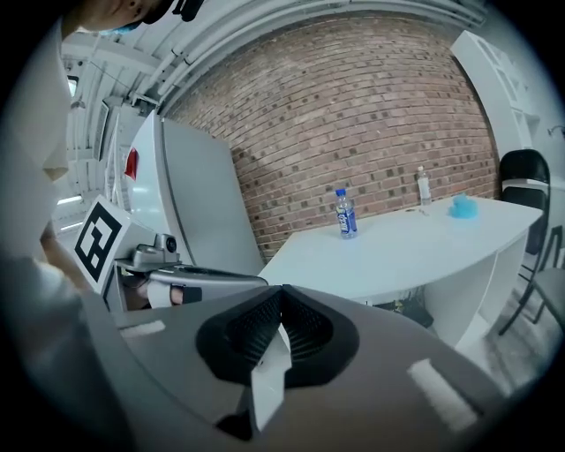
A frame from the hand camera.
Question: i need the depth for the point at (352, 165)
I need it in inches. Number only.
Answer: 27.2

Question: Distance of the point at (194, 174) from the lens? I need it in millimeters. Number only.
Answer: 551

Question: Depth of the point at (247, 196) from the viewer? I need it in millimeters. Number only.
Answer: 948

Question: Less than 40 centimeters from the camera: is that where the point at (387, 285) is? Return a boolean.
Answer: True

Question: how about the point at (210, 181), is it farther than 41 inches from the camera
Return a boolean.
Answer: False

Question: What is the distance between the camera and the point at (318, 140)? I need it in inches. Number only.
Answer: 28.1

